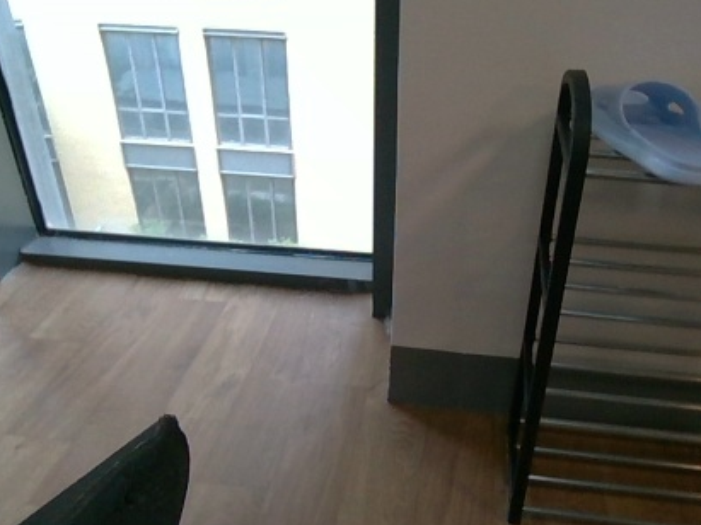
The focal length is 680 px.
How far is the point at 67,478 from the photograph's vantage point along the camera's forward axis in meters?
0.94

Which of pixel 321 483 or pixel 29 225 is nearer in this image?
pixel 321 483

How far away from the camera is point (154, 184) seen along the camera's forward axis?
1.49 metres

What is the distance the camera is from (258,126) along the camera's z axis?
4.516ft

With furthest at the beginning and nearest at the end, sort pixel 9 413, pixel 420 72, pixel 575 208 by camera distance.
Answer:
pixel 9 413 > pixel 420 72 > pixel 575 208

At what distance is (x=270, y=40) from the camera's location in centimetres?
128.7

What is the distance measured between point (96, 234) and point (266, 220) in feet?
1.27

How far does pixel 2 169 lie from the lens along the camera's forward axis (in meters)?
1.43

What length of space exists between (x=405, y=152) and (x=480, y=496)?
457 mm

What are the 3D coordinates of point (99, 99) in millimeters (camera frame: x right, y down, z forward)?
(-502, -326, 1419)

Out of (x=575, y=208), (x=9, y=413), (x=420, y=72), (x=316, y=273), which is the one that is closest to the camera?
(x=575, y=208)

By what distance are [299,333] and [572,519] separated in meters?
0.57

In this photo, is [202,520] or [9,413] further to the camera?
[9,413]

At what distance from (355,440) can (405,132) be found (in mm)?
444

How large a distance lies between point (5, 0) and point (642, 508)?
4.630 feet

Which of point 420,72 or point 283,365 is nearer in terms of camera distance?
point 420,72

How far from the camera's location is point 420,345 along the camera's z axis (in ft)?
3.25

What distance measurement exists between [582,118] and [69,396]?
0.88 meters

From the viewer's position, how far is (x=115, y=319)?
127.6 cm

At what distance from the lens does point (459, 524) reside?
83.9 cm

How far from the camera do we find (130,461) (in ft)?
0.28

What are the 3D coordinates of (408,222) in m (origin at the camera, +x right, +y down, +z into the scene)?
(0.077, -0.052, 0.897)

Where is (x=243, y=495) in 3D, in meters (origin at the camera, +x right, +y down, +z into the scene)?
(-0.142, 0.309, 0.900)
